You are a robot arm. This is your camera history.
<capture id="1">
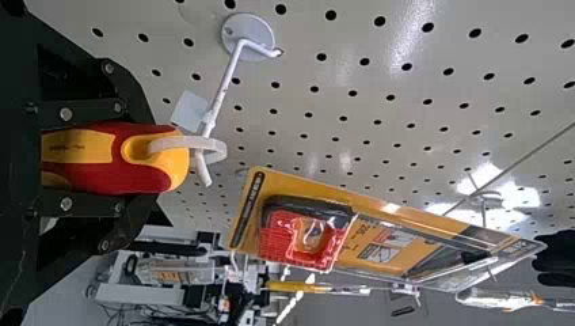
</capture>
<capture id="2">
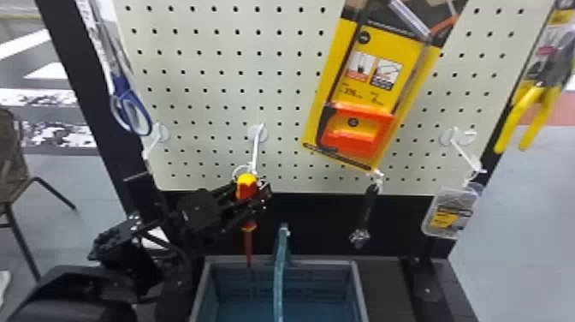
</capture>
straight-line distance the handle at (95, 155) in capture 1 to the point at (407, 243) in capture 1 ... 27 cm
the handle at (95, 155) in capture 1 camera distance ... 10 cm
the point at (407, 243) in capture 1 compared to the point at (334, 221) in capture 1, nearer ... the point at (334, 221) in capture 1
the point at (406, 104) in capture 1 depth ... 24 cm
